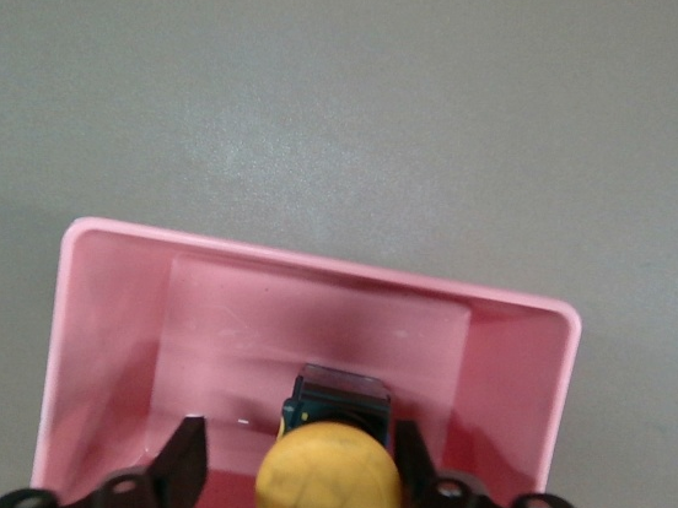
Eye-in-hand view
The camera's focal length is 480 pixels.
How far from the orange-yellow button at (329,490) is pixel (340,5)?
181 mm
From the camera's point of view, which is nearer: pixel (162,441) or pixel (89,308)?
pixel (89,308)
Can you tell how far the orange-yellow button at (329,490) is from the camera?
119 mm
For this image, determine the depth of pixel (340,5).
198 mm
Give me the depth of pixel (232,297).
198 mm
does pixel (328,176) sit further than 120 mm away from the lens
yes
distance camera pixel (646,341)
209 mm
